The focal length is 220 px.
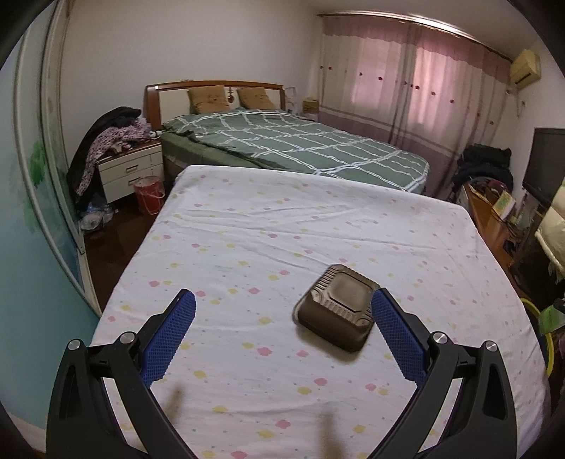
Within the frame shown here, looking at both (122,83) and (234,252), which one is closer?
(234,252)

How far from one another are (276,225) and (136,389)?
9.85 inches

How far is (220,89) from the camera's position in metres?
1.899

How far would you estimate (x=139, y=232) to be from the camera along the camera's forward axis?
1.360 metres

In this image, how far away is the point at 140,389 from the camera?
4.0cm

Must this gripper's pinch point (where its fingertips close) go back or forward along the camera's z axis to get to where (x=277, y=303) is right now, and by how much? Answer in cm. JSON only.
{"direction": "forward", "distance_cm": 5.7}

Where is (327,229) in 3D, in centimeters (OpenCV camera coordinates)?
(6.4, -0.4, 28.7)

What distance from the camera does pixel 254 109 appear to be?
216.5cm

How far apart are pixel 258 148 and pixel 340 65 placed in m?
2.661

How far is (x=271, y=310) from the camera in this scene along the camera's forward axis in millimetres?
181

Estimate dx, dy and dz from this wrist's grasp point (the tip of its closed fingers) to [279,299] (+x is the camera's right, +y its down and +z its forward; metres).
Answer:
(0.000, 0.026, 0.060)

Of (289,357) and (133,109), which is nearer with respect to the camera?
(289,357)

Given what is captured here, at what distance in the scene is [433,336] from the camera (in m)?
0.061

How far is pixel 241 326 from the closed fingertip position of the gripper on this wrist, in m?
0.062

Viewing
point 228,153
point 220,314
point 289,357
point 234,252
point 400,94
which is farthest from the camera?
point 400,94

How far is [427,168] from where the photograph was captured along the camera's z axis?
1572 millimetres

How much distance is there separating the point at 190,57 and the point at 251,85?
90.9cm

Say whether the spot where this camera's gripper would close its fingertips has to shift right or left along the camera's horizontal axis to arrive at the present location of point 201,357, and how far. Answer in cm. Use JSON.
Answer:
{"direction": "left", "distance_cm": 5.9}

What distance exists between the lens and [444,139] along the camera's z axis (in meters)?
2.014

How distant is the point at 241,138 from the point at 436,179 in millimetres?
2484

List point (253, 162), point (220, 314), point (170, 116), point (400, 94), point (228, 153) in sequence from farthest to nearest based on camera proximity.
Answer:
point (400, 94), point (170, 116), point (228, 153), point (253, 162), point (220, 314)

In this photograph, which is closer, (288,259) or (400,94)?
(288,259)

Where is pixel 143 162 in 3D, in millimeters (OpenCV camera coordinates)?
(-1119, -577, 1466)

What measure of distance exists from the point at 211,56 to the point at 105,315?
8.595 feet

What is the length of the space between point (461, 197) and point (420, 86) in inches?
66.37

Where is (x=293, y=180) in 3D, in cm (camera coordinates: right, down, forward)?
(2.2, -8.6, 35.2)

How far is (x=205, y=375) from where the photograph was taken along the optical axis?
0.126 metres
